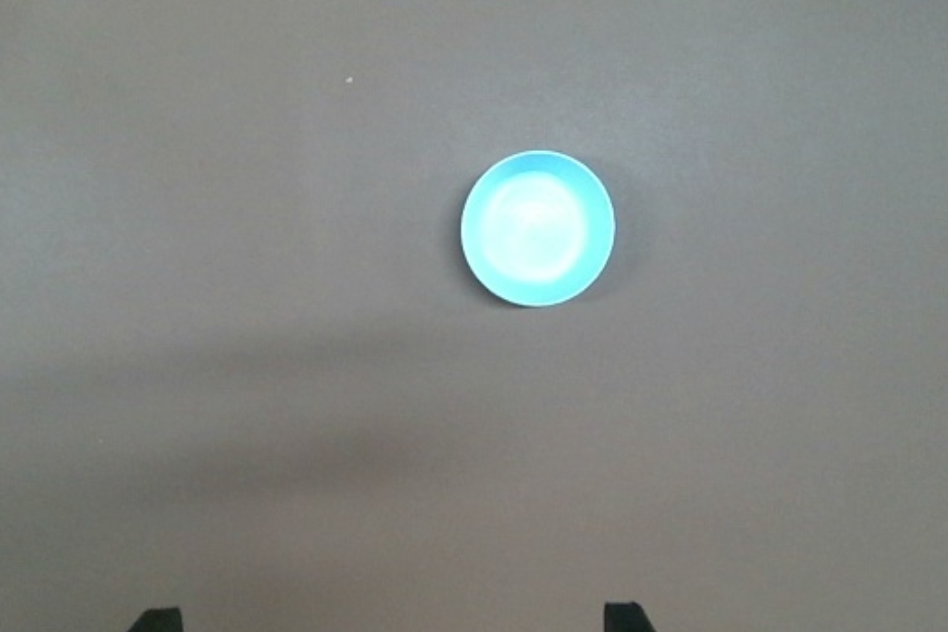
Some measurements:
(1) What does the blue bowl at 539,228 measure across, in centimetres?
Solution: 12.4cm
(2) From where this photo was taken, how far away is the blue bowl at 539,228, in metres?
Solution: 0.592m
